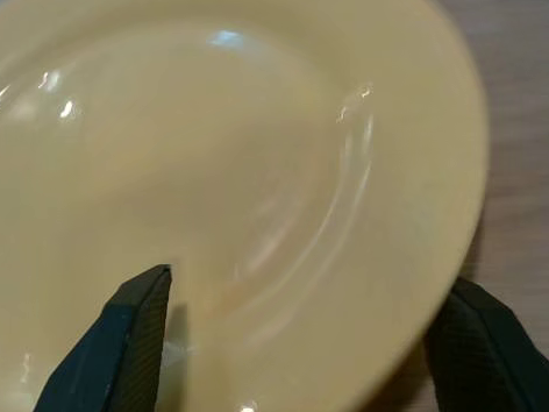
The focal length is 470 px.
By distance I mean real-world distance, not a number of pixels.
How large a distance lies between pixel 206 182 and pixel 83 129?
0.062 meters

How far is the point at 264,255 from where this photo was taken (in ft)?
0.385

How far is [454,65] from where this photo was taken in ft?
0.375

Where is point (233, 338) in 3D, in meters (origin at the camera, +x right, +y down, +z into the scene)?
(-0.009, 0.030, 0.104)

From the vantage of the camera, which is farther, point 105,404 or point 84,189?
point 84,189

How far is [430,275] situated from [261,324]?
3.8 centimetres

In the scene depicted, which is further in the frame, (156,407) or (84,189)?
(84,189)

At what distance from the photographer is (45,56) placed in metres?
0.181

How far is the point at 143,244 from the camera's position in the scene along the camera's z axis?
123 mm

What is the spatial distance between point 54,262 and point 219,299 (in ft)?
0.184

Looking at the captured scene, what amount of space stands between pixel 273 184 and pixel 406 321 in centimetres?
5.3

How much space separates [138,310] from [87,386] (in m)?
0.016

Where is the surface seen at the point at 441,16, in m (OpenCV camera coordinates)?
(0.043, -0.049, 0.126)

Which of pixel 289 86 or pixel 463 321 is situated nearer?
pixel 463 321

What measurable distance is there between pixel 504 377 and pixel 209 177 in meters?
0.085

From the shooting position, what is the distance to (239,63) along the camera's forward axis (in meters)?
0.156

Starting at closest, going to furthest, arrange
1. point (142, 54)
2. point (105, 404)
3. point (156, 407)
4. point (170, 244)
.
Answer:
point (105, 404) → point (156, 407) → point (170, 244) → point (142, 54)

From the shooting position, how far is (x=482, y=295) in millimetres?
87

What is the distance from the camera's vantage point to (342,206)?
0.413 ft

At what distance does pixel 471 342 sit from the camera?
0.082m

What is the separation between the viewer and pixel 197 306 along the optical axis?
110 mm

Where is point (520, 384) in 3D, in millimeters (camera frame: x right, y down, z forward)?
(36, 26, 71)

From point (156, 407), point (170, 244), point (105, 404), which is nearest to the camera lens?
point (105, 404)
